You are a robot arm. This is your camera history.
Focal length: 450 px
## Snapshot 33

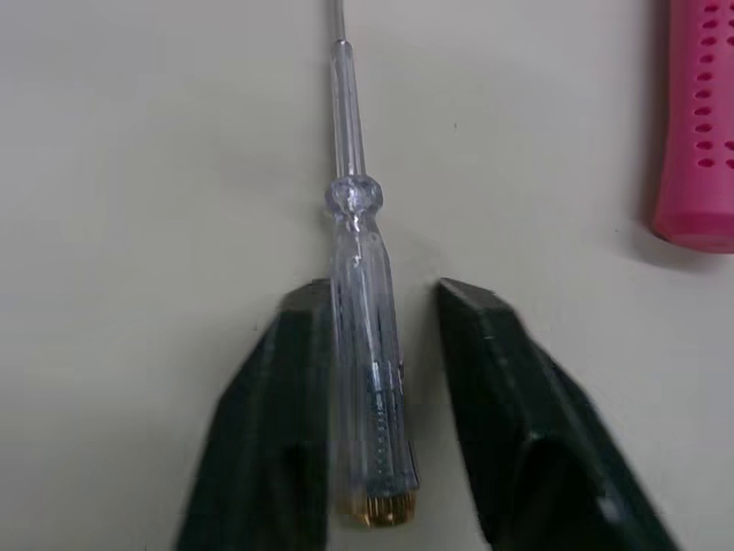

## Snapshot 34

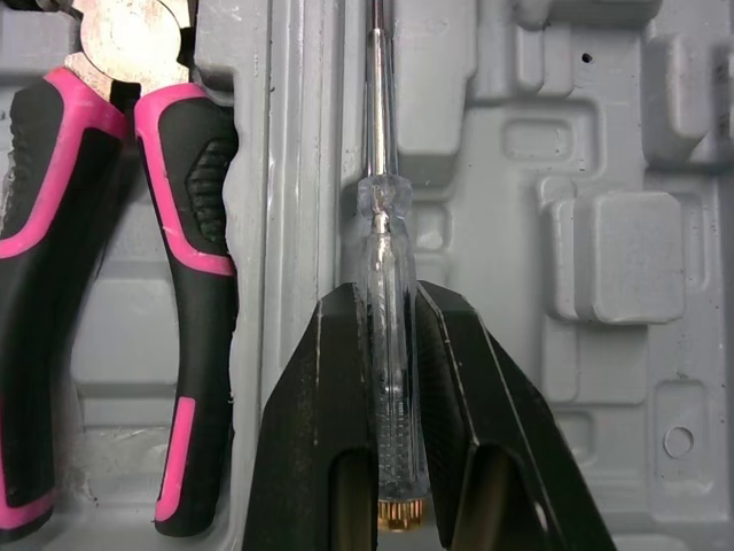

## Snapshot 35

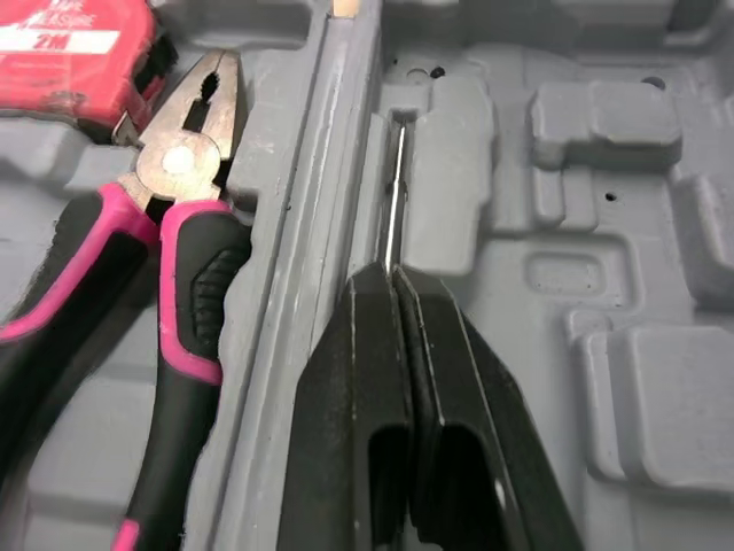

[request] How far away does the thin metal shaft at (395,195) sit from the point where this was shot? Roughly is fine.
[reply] 5 inches
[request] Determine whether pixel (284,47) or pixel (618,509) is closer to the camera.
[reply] Pixel (618,509)
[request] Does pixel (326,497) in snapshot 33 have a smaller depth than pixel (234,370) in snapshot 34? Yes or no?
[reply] Yes
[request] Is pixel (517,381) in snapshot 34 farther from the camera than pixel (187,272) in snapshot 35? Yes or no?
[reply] No
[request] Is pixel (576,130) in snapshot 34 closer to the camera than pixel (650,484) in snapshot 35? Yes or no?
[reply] No
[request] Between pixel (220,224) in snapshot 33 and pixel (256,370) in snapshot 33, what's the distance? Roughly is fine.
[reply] 2 inches
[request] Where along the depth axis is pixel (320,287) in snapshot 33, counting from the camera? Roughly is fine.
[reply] 4 inches
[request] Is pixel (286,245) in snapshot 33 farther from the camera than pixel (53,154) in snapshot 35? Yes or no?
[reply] No
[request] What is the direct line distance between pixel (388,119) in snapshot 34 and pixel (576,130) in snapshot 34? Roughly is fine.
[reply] 2 inches
